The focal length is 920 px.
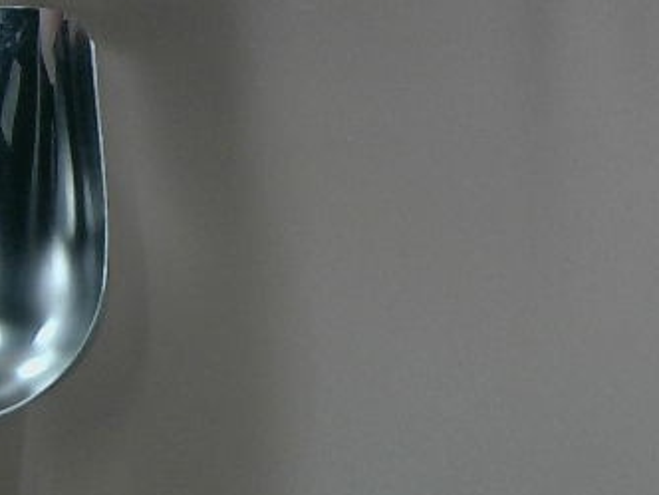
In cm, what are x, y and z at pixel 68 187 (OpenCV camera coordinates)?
(-9.1, -2.1, 33.5)

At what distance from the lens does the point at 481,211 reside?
0.345 meters

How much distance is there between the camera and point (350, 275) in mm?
354

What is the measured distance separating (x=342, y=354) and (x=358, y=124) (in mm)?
88

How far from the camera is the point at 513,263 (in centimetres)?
34.6

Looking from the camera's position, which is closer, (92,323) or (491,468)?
(92,323)

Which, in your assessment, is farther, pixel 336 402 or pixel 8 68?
pixel 336 402

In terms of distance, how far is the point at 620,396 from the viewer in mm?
347

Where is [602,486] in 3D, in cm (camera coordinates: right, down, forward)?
(10.5, 9.1, 35.2)

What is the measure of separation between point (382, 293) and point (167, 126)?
10.3 centimetres

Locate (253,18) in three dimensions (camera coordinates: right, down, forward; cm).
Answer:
(-2.9, -8.6, 34.6)

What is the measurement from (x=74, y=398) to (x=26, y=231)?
0.077 meters

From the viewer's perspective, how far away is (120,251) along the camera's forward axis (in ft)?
1.195

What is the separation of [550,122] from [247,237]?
123 millimetres

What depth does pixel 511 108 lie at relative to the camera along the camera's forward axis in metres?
0.338

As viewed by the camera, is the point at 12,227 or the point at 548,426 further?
the point at 548,426

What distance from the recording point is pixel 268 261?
357mm

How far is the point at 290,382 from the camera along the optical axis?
362 millimetres

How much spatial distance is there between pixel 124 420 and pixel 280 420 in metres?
0.060

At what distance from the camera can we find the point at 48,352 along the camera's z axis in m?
0.328

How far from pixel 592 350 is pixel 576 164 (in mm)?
72
